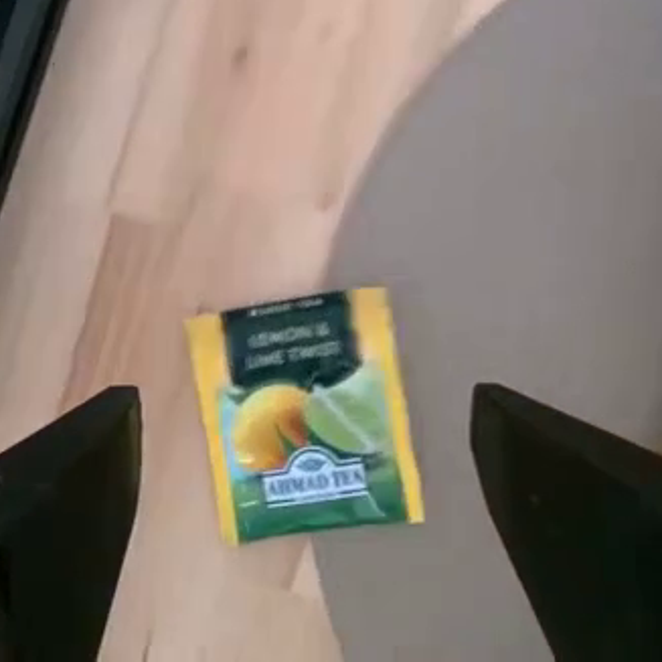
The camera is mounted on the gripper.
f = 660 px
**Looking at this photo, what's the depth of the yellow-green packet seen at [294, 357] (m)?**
It's 0.209 m away.

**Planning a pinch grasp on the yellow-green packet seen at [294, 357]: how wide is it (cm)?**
My estimate is 6.4 cm.

